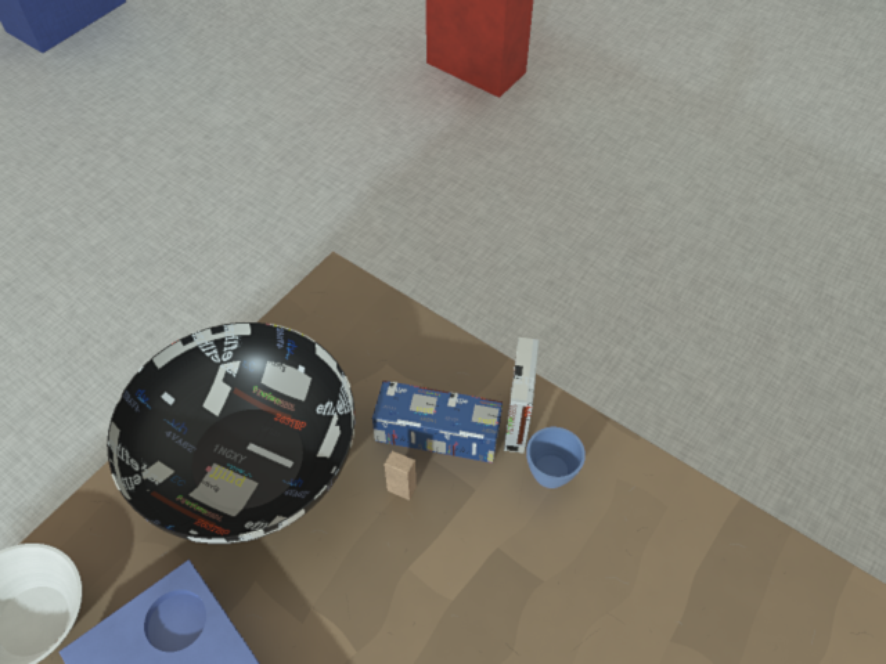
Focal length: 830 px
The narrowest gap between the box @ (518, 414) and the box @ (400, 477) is 0.083m.
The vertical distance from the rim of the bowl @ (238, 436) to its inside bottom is 0.064m.
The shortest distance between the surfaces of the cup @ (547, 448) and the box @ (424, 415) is 0.026m.
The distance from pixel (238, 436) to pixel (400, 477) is 0.157m.
